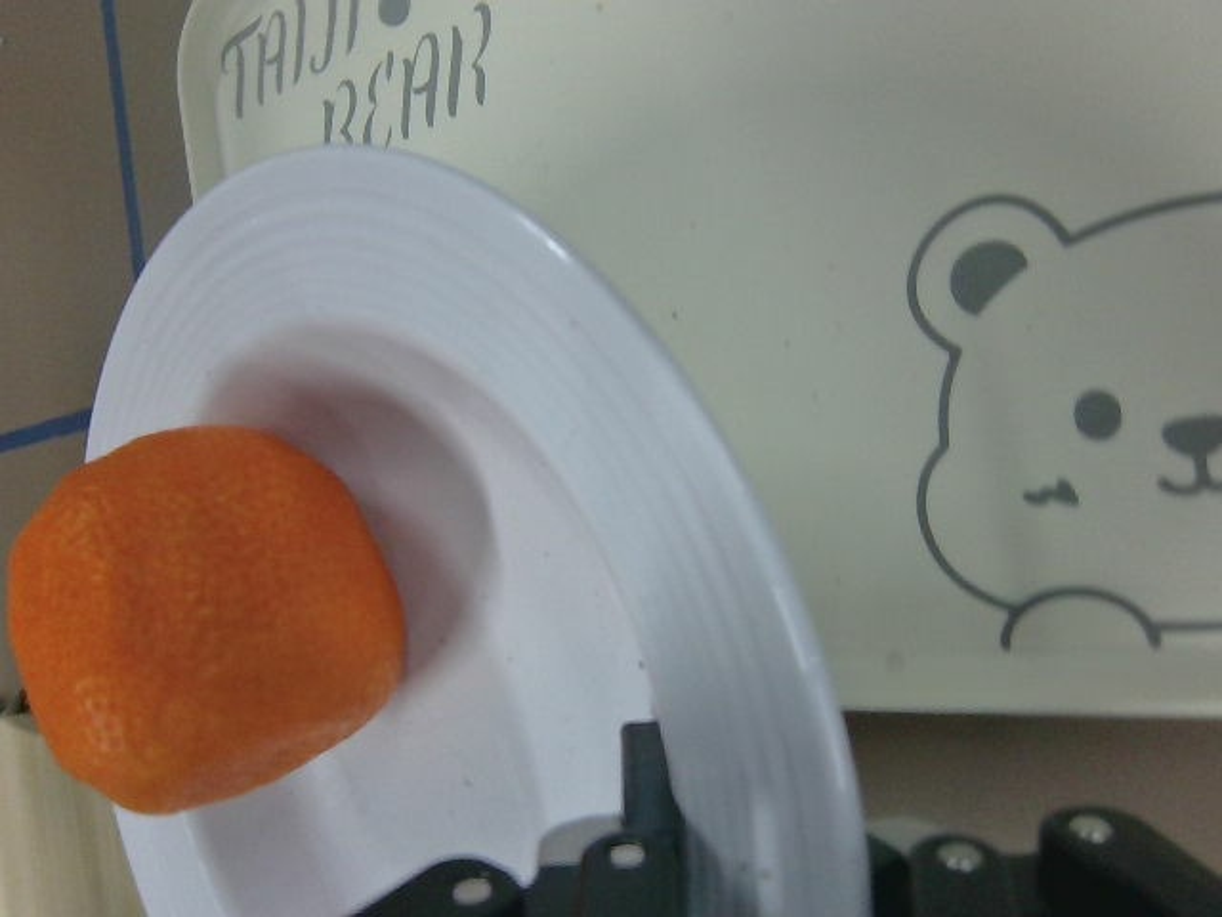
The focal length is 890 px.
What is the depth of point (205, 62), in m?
0.34
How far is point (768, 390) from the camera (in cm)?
22.9
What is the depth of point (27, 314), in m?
0.44
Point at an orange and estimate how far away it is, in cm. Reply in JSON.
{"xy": [205, 612], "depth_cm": 15.0}
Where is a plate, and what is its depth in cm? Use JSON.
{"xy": [358, 304], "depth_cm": 14.2}
